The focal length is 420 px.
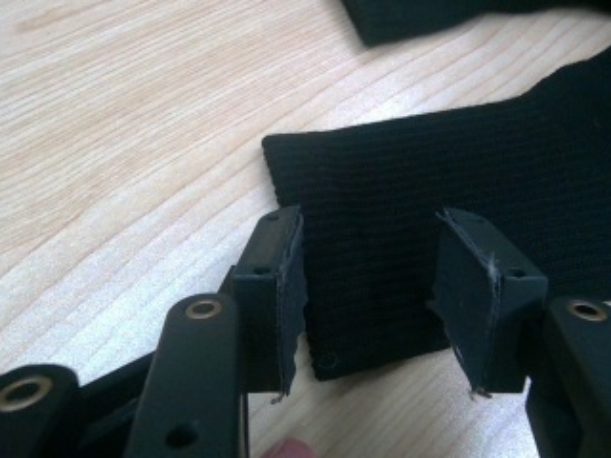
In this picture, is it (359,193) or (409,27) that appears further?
(409,27)

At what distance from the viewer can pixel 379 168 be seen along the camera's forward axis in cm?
11.9

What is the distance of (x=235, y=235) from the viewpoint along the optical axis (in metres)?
0.126

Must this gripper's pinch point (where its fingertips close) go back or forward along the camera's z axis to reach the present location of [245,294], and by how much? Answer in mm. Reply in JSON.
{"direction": "back", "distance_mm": 40}

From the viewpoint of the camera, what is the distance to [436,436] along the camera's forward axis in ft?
0.327

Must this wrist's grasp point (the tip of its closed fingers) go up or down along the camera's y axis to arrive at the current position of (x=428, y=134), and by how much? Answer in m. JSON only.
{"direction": "up", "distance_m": 0.038}

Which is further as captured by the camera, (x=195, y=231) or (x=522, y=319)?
(x=195, y=231)

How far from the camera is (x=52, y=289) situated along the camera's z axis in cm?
12.2

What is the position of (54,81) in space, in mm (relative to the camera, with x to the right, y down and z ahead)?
(-91, -54, 156)

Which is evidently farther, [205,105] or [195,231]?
[205,105]

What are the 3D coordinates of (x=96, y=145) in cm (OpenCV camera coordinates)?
(-7.0, -2.8, 14.3)

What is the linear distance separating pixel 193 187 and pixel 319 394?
0.073 m

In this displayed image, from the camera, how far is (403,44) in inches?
6.15

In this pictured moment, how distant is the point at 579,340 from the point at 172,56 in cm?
15.8

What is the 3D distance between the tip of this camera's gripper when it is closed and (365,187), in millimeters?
19

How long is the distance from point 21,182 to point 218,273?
0.074 metres

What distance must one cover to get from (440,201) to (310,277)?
0.140 feet

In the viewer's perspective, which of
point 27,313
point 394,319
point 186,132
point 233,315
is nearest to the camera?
point 233,315

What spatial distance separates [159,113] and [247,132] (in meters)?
0.033

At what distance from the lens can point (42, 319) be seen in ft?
0.390

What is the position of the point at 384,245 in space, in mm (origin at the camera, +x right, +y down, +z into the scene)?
(20, 4, 105)

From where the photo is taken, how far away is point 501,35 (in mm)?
156

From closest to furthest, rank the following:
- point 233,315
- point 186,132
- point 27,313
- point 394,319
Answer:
point 233,315, point 394,319, point 27,313, point 186,132

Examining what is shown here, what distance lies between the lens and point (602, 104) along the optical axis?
0.450 feet

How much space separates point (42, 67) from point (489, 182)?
0.535 feet

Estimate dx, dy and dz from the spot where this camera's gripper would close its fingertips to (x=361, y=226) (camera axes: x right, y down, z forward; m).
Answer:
(-0.002, -0.008, -0.004)

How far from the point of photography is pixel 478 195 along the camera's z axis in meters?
0.114
